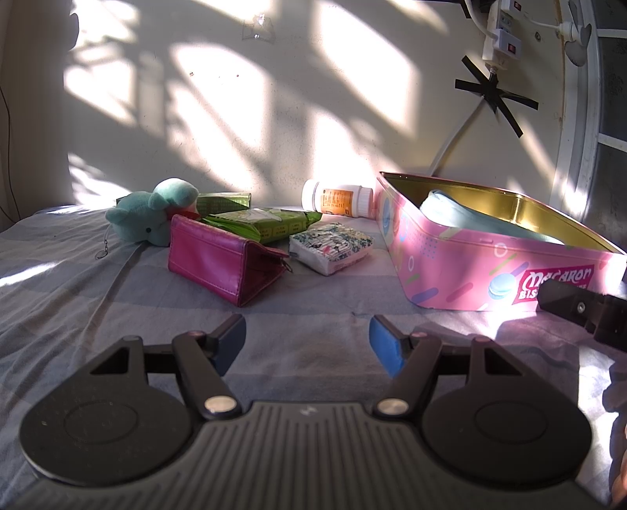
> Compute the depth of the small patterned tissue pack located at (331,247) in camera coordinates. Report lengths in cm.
27.3 cm
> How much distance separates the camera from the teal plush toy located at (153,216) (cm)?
28.2 cm
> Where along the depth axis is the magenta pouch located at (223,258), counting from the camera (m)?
0.218 m
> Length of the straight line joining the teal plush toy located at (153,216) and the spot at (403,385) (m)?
0.295 m
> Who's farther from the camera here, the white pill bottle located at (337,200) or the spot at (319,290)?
the white pill bottle located at (337,200)
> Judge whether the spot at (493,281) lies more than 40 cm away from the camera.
nope
